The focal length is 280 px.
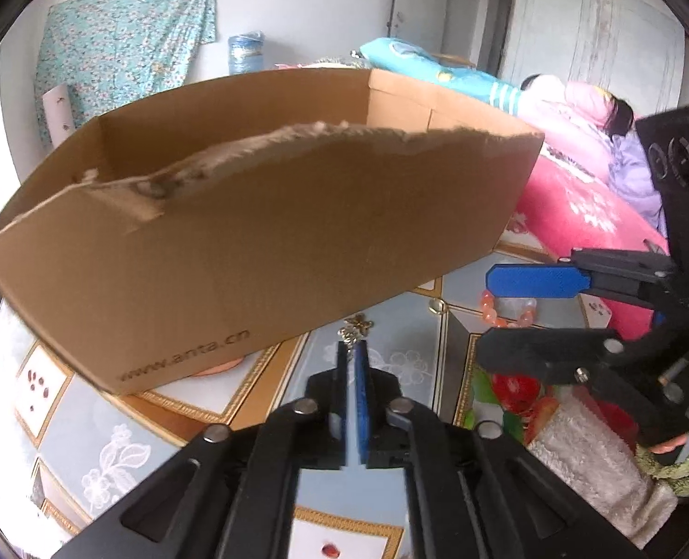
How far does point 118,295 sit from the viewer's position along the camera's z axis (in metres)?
0.076

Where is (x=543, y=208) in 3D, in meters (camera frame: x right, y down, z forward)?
(0.257, -0.093, 0.291)

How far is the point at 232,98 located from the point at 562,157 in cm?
61.2

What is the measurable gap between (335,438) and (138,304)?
8.2 centimetres

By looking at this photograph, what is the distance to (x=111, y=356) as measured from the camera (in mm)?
90

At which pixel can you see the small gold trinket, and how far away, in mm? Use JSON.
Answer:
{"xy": [357, 327], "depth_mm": 162}

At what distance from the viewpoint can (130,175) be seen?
208 mm

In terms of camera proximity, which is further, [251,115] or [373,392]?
[251,115]

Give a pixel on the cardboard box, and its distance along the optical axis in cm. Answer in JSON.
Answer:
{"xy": [277, 250], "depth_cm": 10.2}

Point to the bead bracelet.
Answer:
(507, 312)

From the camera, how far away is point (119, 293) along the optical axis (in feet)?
0.247

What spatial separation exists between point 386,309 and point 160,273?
12.9cm

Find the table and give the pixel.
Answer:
(185, 434)

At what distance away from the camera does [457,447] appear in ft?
0.211

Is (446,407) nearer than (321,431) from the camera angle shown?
No

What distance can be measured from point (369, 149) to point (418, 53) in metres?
0.905

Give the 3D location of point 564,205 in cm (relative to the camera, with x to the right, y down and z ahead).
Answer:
(28.3, -9.8, 27.4)

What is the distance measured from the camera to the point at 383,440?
69mm

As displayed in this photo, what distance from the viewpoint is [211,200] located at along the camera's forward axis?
0.074 meters

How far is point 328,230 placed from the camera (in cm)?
10.8
